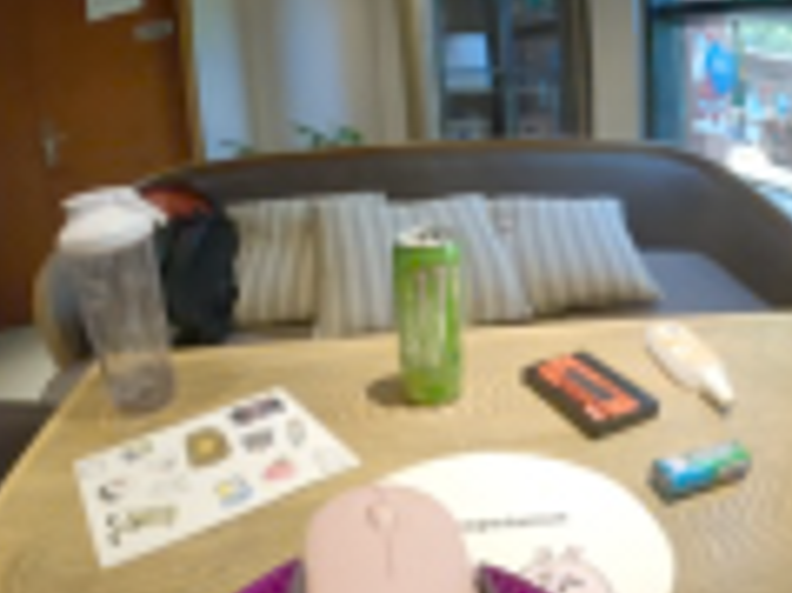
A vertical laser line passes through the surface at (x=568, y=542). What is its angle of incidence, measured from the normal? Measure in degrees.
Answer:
1 deg
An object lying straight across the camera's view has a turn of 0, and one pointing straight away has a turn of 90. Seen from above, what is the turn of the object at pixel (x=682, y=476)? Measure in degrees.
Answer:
4 deg
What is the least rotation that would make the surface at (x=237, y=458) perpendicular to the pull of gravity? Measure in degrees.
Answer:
0 deg
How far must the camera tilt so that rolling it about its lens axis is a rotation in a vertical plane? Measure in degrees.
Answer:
21 deg
